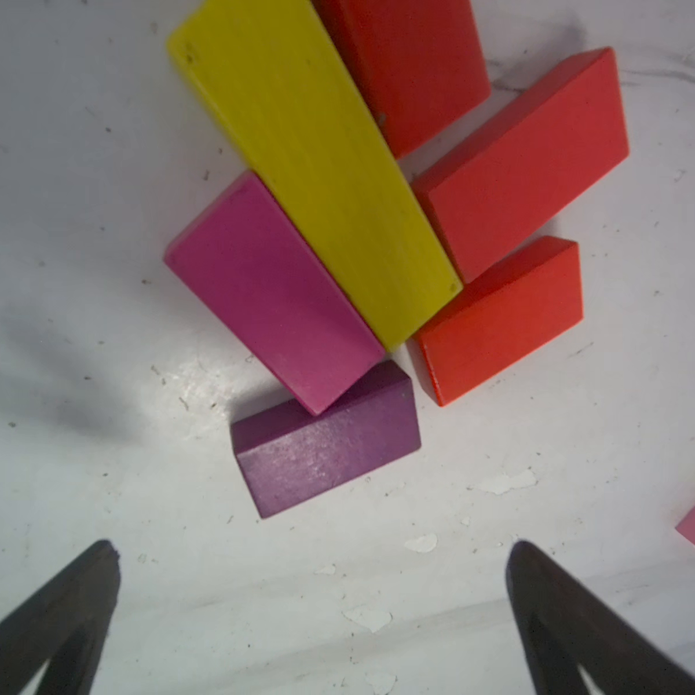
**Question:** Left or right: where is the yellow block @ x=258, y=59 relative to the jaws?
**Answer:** left

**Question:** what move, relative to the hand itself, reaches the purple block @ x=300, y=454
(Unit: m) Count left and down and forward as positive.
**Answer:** [+0.005, -0.004, +0.031]

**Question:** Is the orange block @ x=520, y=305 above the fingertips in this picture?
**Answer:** yes

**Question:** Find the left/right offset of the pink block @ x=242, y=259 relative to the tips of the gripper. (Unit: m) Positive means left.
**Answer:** +0.018

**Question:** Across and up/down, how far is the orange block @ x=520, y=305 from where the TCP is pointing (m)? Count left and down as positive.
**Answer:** [-0.065, -0.042]

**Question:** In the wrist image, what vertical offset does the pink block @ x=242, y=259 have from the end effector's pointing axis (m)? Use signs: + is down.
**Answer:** -0.063

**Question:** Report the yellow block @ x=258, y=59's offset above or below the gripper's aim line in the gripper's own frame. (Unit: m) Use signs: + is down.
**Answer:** -0.100

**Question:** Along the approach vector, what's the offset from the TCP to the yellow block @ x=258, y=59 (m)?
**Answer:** 0.034

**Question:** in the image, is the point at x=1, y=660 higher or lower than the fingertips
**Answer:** lower

